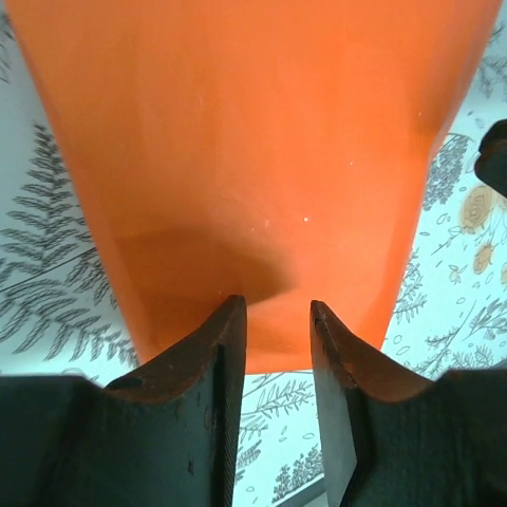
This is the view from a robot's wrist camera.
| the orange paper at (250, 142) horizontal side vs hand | left |
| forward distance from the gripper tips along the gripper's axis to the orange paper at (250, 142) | 4.8 cm |
